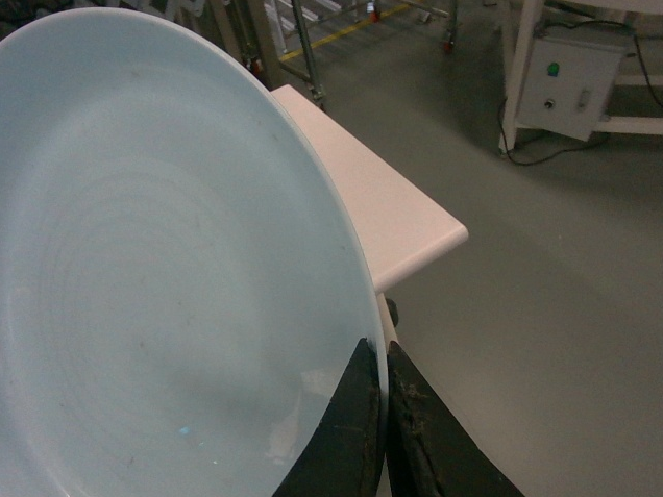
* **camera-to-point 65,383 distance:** 0.147m
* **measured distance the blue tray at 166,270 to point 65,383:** 0.062m
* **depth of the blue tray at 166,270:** 0.130m
